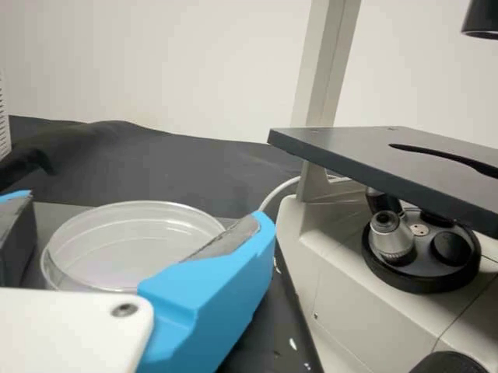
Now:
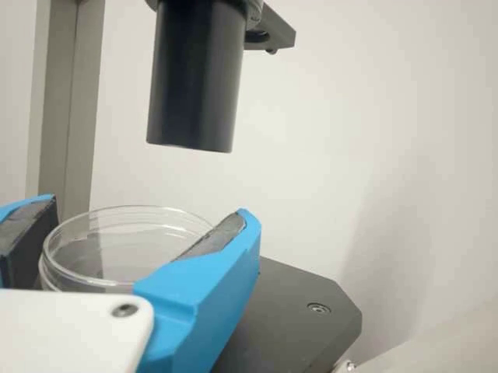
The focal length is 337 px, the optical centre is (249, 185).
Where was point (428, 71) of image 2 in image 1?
out of view
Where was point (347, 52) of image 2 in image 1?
out of view
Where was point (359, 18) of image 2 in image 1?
out of view
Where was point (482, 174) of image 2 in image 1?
out of view
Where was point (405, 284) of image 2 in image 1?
out of view
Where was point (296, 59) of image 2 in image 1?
out of view
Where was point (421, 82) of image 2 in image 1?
out of view
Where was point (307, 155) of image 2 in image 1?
out of view
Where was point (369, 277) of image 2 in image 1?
out of view
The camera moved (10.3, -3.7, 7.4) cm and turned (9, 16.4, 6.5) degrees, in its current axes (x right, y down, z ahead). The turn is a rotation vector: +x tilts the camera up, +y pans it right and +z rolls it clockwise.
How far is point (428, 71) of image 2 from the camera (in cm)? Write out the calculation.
Match in image 1: out of view, so can't triangulate
Depth by eye ~ 37.1 cm
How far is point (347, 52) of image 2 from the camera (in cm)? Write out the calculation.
Match in image 1: out of view, so can't triangulate
Depth by eye ~ 42.1 cm
